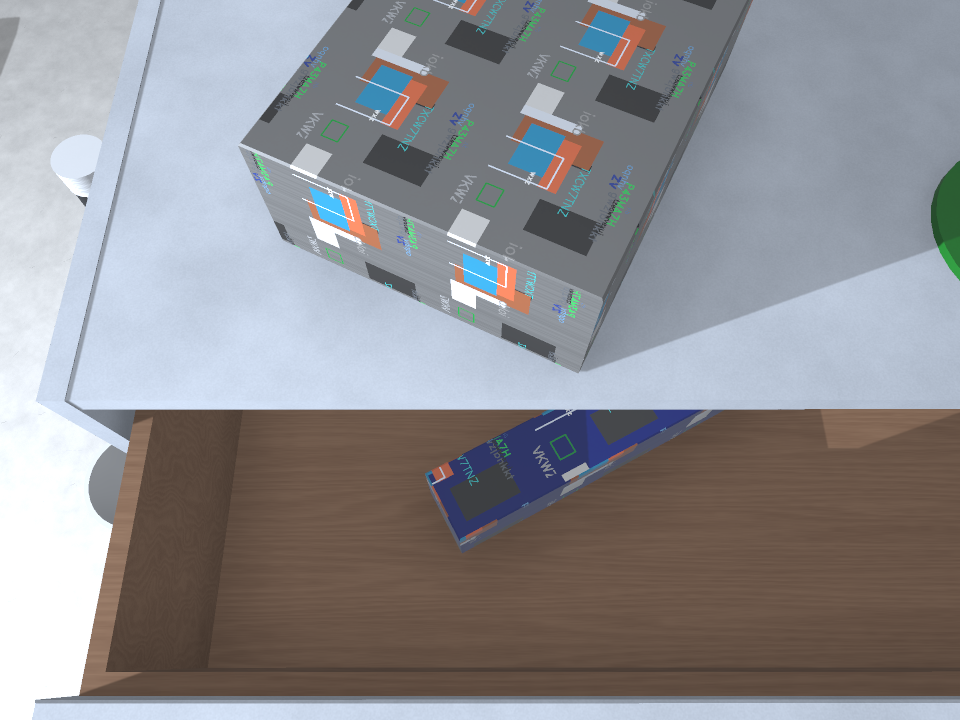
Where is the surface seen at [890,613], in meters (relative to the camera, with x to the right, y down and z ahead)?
(0.212, 0.131, 0.366)

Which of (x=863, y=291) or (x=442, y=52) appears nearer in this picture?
(x=442, y=52)

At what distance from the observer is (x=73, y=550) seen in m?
1.453

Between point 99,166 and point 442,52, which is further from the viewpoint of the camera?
point 99,166

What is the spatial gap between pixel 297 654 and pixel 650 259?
0.260 metres

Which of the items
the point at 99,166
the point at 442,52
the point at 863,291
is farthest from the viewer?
the point at 99,166

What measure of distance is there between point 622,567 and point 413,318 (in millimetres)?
191

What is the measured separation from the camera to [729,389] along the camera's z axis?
26.1 centimetres

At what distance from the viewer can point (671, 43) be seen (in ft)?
0.816

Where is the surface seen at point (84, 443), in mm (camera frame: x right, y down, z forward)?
(-862, 182, 1541)

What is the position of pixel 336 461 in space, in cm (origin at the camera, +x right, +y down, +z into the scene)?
(-8.1, 5.7, 39.7)

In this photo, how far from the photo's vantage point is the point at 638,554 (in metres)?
0.377

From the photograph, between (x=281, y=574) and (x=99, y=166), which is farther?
(x=281, y=574)

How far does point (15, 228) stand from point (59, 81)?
47.4 centimetres

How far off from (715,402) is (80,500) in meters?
1.568

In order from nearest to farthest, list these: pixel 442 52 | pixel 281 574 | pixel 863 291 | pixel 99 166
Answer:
1. pixel 442 52
2. pixel 863 291
3. pixel 99 166
4. pixel 281 574

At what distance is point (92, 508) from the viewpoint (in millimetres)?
443

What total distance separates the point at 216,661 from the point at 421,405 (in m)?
0.198

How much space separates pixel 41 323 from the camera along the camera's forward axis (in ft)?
5.424

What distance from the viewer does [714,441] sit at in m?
0.401

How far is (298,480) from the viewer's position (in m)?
0.393

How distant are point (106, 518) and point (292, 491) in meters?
0.148

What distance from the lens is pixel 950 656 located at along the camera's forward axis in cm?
35.8
